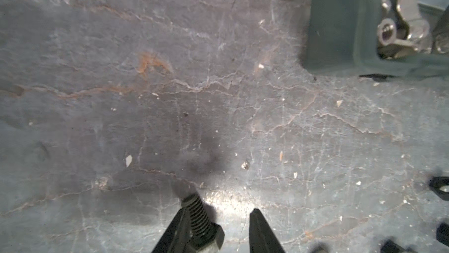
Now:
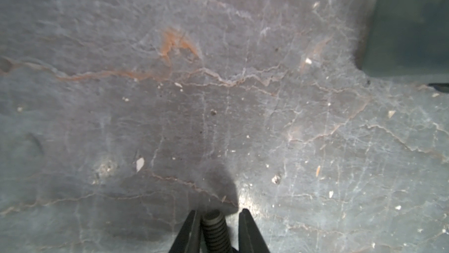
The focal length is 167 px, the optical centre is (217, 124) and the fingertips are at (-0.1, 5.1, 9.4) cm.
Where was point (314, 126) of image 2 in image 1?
[272, 118]
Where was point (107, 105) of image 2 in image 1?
[99, 115]
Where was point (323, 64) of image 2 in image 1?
[273, 68]
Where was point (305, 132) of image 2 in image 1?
[265, 123]
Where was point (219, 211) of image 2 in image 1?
[197, 194]
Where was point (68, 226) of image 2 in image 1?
[73, 216]
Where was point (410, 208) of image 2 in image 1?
[370, 183]
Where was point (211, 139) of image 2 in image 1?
[186, 135]
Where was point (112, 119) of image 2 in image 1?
[104, 125]
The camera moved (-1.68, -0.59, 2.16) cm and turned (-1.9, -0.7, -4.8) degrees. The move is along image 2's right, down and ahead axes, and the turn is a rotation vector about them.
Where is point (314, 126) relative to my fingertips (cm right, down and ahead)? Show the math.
Match in image 1: (272, 118)
Lens distortion: small
Without the rotation = (272, 118) rotated by (1.9, 0.7, 4.8) degrees = (275, 117)
Parallax in x = 275 - 314 = -39 px
Pixels from centre = 275 - 217 = 58 px
Depth = (focal length · move right - pixels from centre · move ahead) / parallax = (167 · (-1.68) - 58 · 2.16) / (-39) = (-280.56 - 125.28) / (-39) = -405.84 / (-39) = 10.4 cm
Right of the camera = (x - centre x) · depth / focal length = (314 - 217) · 10.4 / 167 = 6.0 cm
Down from the camera = (y - centre y) · depth / focal length = (126 - 124) · 10.4 / 167 = 0.1 cm
From the fingertips = (right, down, depth) - fingertips = (6.0, 0.1, 10.4) - (-0.1, 5.1, 9.4) = (6.1, -5.0, 1.0) cm
Between the fingers? no
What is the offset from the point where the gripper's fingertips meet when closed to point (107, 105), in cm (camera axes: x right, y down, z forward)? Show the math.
Match in image 1: (99, 115)
Lens distortion: small
Without the rotation = (99, 115) rotated by (1.9, 0.7, 4.8) degrees = (103, 100)
Parallax in y = 100 - 105 = -5 px, too small to triangulate
Depth by eye ≈ 7.8 cm
Right of the camera = (x - centre x) · depth / focal length = (107 - 217) · 7.8 / 167 = -5.1 cm
Down from the camera = (y - centre y) · depth / focal length = (105 - 124) · 7.8 / 167 = -0.9 cm
From the fingertips = (right, down, depth) - fingertips = (-5.1, -0.9, 7.8) - (-0.1, 5.1, 9.4) = (-5.0, -6.0, -1.6) cm
Between the fingers? no
